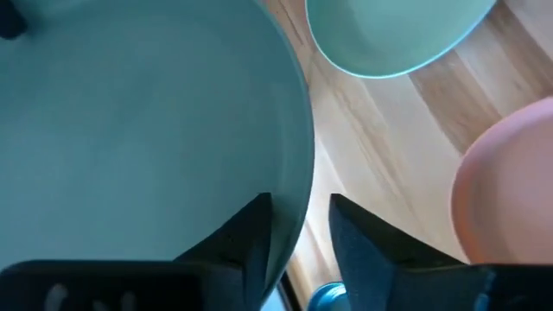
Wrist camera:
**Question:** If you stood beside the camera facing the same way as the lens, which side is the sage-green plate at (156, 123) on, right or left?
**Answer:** Left

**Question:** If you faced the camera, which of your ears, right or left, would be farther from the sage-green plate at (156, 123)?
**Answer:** Left

